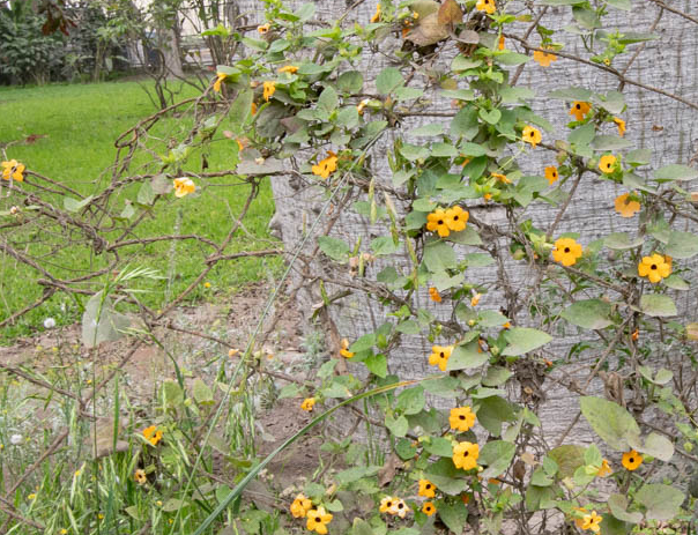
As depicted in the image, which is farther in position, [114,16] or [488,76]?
[114,16]

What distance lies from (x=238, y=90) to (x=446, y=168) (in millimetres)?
388

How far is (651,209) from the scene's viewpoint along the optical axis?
4.72ft

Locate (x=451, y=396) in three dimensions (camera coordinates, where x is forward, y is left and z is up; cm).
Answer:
(128, -12, -15)

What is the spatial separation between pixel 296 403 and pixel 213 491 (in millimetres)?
886

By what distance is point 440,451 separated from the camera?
1.22 meters

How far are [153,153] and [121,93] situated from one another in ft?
56.9

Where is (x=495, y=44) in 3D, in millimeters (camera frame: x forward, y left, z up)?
(1325, -181, 275)

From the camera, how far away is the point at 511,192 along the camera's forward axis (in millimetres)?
1299

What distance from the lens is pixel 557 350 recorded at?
244 centimetres

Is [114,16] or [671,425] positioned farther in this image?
[114,16]

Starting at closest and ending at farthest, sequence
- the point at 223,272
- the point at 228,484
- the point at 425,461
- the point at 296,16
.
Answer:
the point at 425,461
the point at 296,16
the point at 228,484
the point at 223,272

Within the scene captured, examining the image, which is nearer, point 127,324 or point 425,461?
point 425,461

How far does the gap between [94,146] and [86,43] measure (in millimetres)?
13824

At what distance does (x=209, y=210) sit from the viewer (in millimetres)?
7372

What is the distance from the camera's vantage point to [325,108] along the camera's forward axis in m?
1.40

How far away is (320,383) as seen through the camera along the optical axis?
1.64m

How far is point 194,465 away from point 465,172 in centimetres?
82

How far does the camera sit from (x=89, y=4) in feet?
67.3

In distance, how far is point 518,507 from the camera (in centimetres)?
137

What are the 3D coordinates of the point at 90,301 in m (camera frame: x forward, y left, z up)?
(1.54, 0.35, -0.05)

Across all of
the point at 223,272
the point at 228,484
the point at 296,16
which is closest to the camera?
the point at 296,16

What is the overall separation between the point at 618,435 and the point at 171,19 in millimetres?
8482
